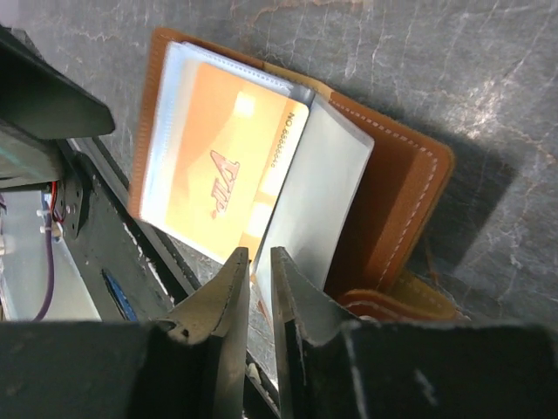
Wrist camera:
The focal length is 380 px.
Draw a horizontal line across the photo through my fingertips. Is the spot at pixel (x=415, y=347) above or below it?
below
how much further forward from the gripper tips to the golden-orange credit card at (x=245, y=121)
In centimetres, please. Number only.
5.1
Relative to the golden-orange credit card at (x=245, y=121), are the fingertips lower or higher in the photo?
lower
